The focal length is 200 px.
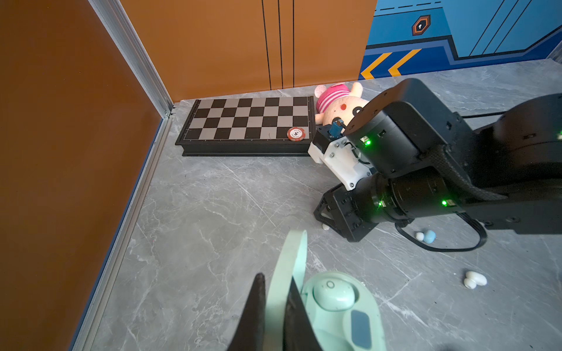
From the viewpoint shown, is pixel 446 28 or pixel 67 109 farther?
pixel 446 28

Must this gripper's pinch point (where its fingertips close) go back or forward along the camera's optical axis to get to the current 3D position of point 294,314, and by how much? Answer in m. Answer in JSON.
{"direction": "back", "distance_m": 0.026}

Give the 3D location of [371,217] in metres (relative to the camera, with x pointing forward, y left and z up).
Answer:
(0.243, -0.120, -0.053)

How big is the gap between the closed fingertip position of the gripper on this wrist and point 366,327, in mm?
49

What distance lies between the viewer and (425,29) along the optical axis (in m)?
0.53

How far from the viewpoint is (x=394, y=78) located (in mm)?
585

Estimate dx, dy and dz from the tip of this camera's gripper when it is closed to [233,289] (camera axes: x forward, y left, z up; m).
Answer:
(0.212, 0.063, -0.120)

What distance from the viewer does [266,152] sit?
0.45 meters

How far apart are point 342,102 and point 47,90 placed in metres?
0.51

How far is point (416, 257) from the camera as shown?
0.31 metres

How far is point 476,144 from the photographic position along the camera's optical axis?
0.17 metres

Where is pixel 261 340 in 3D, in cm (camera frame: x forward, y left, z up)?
(6.3, 0.4, -5.0)

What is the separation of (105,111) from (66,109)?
8.2 centimetres

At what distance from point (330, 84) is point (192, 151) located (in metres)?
0.44

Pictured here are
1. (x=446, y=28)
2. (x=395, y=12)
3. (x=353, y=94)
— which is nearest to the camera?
(x=353, y=94)

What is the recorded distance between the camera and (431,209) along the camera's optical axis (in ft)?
0.60

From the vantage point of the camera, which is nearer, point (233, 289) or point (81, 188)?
point (233, 289)

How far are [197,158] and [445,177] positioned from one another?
0.45 meters

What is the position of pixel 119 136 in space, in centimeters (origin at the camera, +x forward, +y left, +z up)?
(44.7, 35.0, 7.5)

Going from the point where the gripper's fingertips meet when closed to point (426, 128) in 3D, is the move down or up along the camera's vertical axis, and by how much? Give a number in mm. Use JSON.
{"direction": "up", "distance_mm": 82}

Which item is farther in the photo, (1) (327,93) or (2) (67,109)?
(1) (327,93)

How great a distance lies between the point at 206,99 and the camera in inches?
21.18

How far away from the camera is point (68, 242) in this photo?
315 millimetres

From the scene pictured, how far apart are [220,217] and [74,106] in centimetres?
32.0

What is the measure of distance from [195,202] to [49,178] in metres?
0.22

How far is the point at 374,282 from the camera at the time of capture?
0.966 ft

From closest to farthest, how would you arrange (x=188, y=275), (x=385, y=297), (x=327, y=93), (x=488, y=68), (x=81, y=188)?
(x=385, y=297) < (x=188, y=275) < (x=81, y=188) < (x=327, y=93) < (x=488, y=68)
